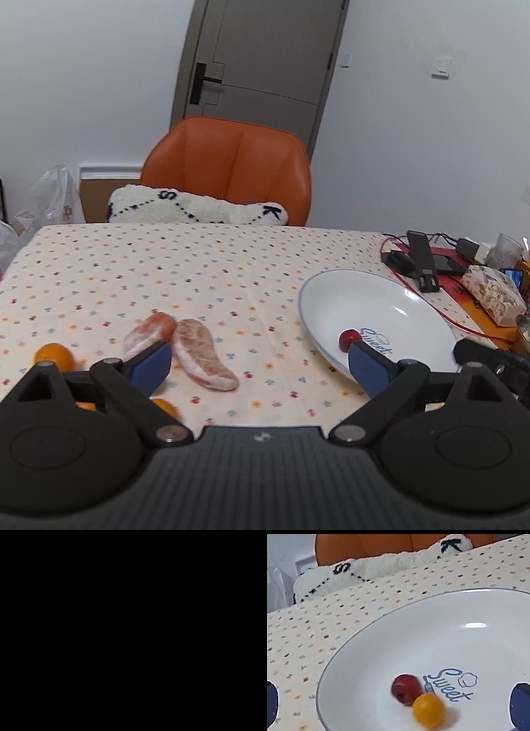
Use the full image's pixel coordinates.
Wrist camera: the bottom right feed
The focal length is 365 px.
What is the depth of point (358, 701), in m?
0.30
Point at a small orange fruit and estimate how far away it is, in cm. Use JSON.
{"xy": [428, 710], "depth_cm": 25.4}
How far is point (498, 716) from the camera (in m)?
0.24
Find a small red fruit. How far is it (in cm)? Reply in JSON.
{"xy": [405, 688], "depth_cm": 28.4}
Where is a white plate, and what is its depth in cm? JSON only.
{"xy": [479, 627], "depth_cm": 33.9}
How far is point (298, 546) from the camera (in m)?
1.84
